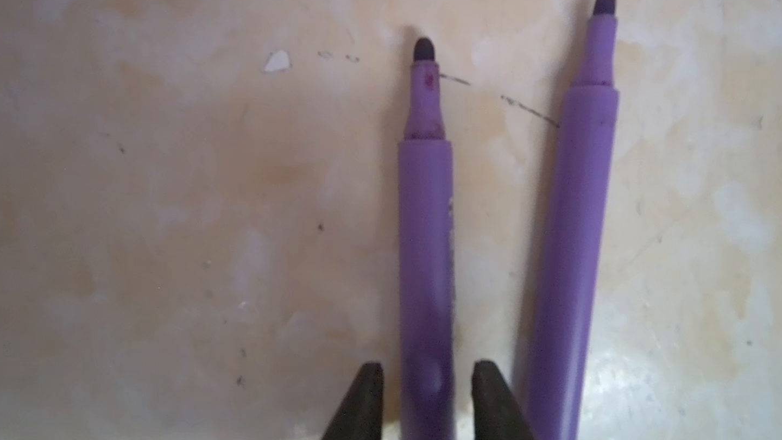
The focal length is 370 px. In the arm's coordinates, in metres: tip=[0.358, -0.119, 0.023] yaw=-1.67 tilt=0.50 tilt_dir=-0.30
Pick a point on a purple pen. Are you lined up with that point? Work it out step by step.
Purple pen: at (584, 137)
Where the gripper would land: (425, 383)
Offset right in the picture ~ 0.043 m
Offset up in the picture ~ 0.061 m
Picture right, in the arm's axes = (cos(yaw), sin(yaw)) = (cos(-1.67), sin(-1.67)) = (-0.099, -0.995)
Picture up, in the arm's axes = (-sin(yaw), cos(yaw)) = (0.995, -0.099)
Move = offset right * picture right + offset up * picture up = 0.043 * (-0.099, -0.995) + 0.061 * (0.995, -0.099) = (0.056, -0.049) m
Goal = tip + move = (0.358, -0.119) + (0.056, -0.049) = (0.414, -0.168) m
Distance to move = sqrt(0.056**2 + (-0.049)**2) = 0.074 m
Lined up (within 0.02 m)? 0.074 >= 0.02, so no
